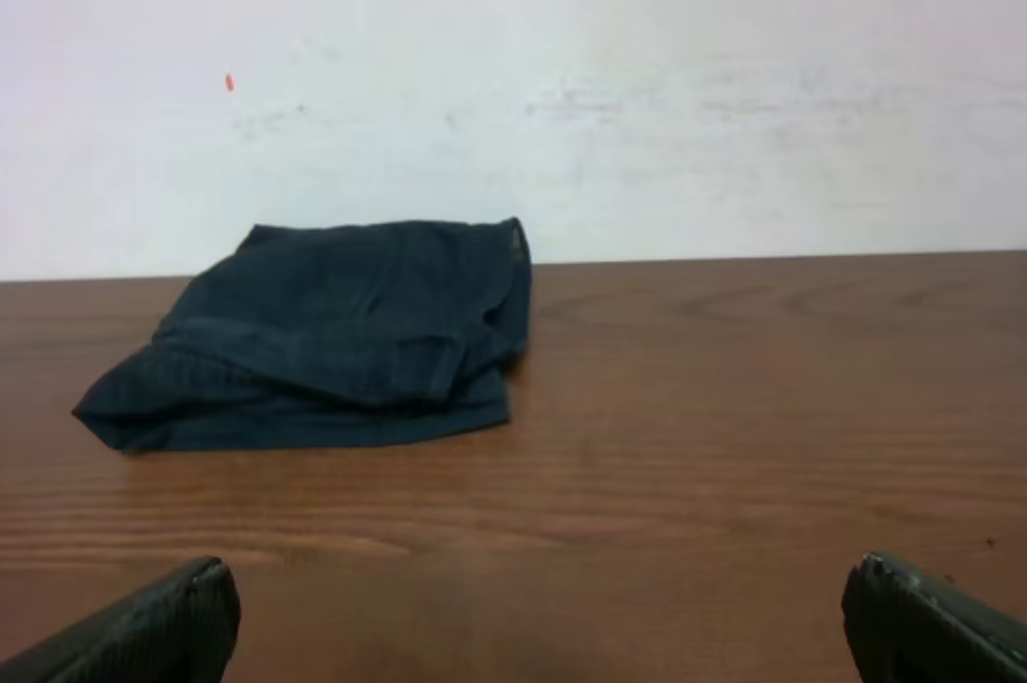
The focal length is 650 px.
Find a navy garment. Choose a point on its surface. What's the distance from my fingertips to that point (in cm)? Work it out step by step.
Where the fingertips would meet: pixel (537, 590), depth ≈ 9.5 cm
Navy garment: pixel (336, 342), depth ≈ 38.2 cm
Ahead = object depth − fingertip depth = 38.2 − 9.5 = 28.7 cm
Right of the fingertips ≈ -12.1 cm
Down from the fingertips ≈ -4.5 cm
Distance = √(ahead² + right² + down²) = √(28.7² + (-12.1)² + (-4.5)²) = 31.5 cm
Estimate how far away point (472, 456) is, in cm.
37.8
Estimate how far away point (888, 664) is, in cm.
8.5
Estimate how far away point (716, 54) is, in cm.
53.2
